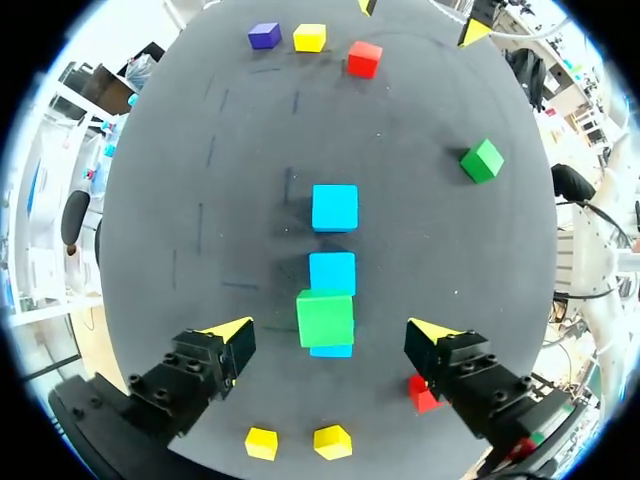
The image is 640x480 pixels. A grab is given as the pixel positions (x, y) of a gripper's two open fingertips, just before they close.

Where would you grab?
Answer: [[300, 212], [367, 212]]

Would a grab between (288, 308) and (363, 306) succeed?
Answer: Yes

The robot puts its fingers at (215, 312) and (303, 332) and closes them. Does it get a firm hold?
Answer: No

